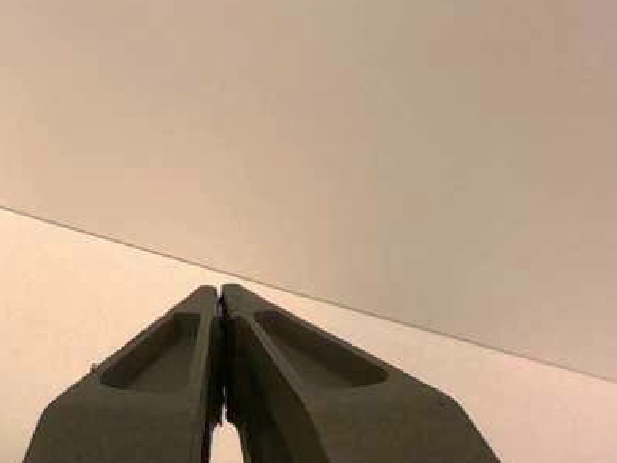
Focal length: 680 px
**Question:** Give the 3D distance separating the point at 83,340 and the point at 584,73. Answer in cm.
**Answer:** 49 cm

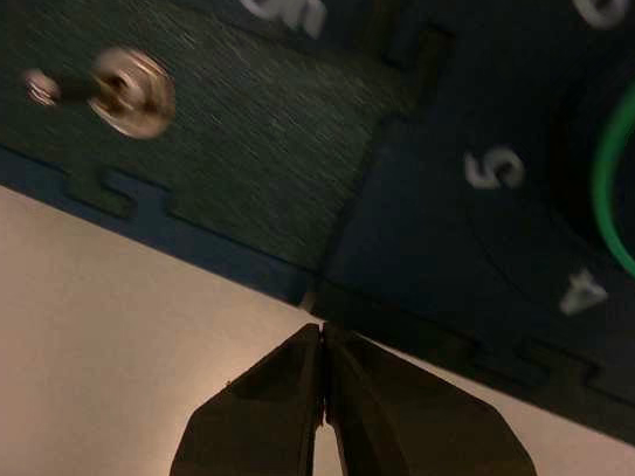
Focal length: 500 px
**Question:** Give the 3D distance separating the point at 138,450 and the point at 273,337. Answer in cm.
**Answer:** 11 cm

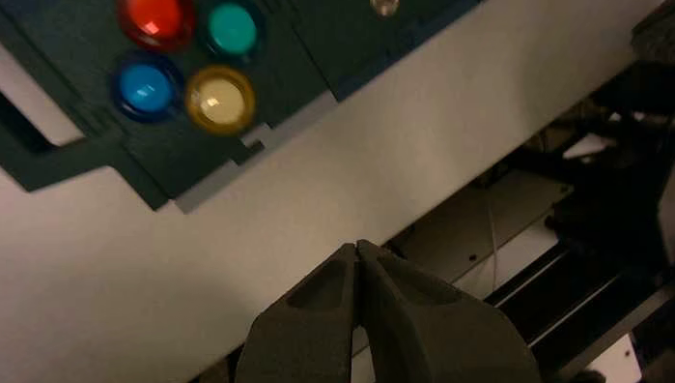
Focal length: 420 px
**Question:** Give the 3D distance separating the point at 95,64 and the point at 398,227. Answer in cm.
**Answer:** 26 cm

